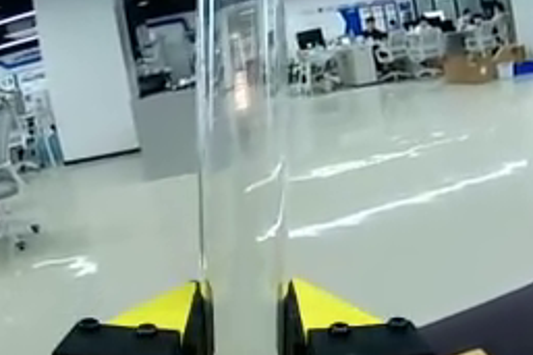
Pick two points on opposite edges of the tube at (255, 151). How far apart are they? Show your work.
True size ≈ 1.9 cm
Edge pixels: (200, 151), (285, 151)
Size in the image = 285 - 200 = 85 px
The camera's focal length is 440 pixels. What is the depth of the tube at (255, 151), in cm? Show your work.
Depth = focal length · true size / size in the image = 440 · 1.9 / 85 = 9.8 cm
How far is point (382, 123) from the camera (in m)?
4.21
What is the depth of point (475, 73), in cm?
533.6
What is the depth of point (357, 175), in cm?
296.2
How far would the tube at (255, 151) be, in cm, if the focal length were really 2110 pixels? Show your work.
Depth = focal length · true size / size in the image = 2110 · 1.9 / 85 = 47.2 cm
